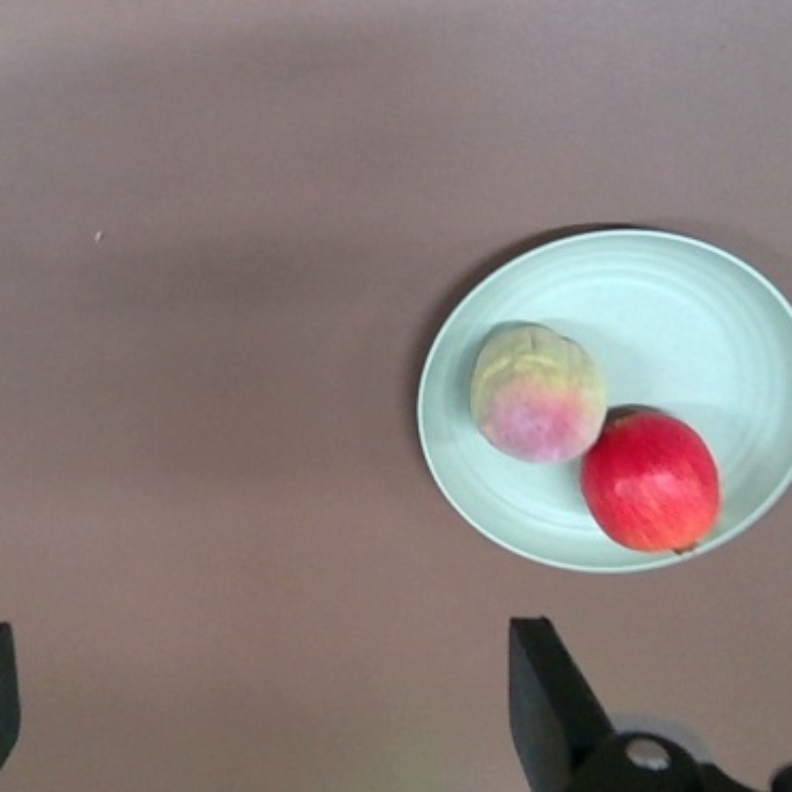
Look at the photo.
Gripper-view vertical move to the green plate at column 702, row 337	up
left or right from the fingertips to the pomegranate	right
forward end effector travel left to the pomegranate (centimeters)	29.0
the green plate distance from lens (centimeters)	48.4
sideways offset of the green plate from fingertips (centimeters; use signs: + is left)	-23.7
